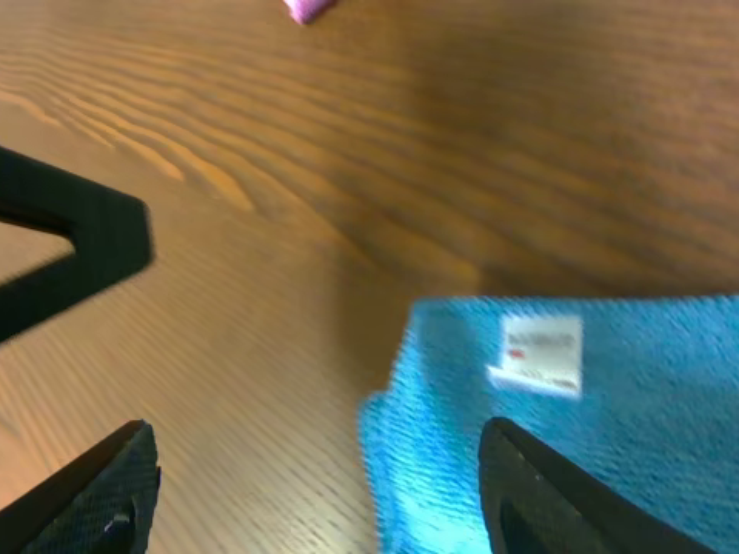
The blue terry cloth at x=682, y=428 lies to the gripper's right.
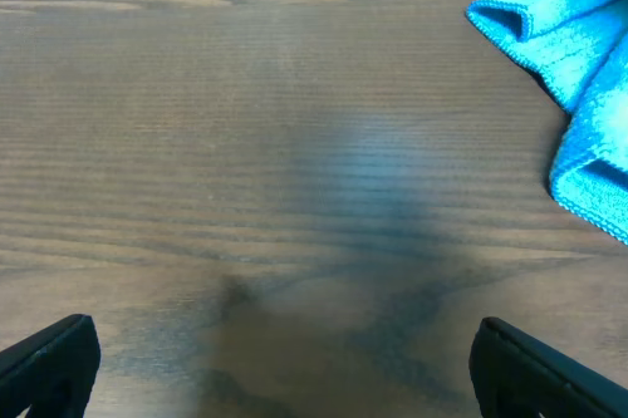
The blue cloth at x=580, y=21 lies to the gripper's right.
